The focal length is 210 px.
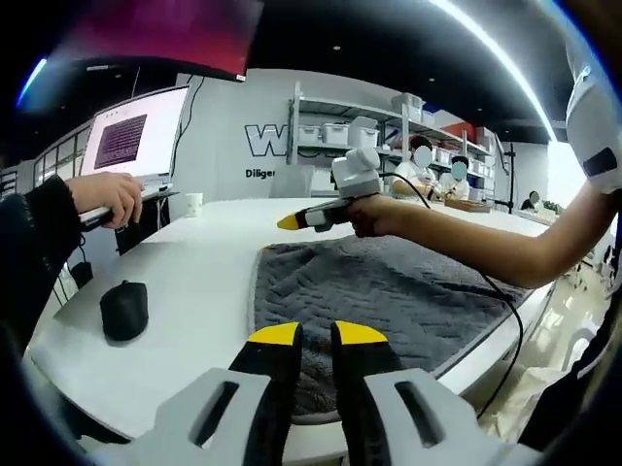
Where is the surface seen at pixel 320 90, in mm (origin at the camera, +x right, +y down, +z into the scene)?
(90, -2173, 2603)

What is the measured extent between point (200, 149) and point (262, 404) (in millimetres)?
2873

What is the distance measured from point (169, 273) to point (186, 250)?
100 mm

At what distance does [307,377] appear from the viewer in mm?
119

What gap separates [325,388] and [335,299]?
11.3 cm

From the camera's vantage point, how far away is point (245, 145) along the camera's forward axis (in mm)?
2550

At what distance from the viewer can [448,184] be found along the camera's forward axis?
2.063 meters

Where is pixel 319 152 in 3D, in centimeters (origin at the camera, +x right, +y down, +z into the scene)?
(7.1, -116.3, 283.9)

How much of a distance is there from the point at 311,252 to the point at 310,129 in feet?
7.681

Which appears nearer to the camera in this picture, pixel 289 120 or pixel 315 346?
pixel 315 346

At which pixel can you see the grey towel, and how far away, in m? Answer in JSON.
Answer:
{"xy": [389, 292], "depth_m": 0.227}

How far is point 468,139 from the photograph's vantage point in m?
3.440

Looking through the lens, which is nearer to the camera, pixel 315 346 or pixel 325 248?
pixel 315 346

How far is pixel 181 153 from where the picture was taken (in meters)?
2.122

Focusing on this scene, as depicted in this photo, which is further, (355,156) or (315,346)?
(355,156)

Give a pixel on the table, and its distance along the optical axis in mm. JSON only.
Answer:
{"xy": [194, 282], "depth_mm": 245}

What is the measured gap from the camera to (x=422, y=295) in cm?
21.4

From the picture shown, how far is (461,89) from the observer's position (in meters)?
2.233

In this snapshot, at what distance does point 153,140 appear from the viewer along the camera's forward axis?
11.80 inches
